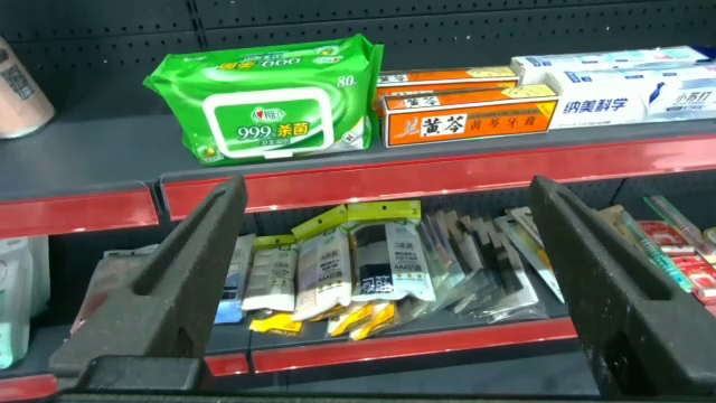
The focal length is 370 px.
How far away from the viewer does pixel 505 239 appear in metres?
1.01

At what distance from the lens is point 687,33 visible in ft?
2.19

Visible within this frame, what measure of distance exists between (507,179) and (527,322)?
0.64 meters

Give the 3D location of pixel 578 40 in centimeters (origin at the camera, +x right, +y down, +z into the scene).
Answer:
(40.1, -28.8, 65.9)

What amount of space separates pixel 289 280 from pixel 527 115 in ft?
1.89

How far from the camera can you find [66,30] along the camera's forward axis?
1.791 ft

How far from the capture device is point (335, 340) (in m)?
0.77

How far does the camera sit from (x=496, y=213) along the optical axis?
3.315ft

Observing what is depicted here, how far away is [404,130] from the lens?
41.5 centimetres

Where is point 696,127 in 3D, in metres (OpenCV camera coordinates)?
(0.417, -0.090, 0.449)

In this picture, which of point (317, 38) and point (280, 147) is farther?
point (317, 38)

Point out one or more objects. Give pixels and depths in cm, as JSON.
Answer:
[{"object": "green wipes", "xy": [270, 95], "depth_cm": 34.8}]

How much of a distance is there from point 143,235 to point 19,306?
24.0 cm

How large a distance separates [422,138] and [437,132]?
0.062ft

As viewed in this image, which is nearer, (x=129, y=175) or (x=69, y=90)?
(x=129, y=175)

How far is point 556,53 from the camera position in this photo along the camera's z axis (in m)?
0.64

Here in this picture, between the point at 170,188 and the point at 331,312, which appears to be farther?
the point at 331,312

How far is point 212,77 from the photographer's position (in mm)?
339
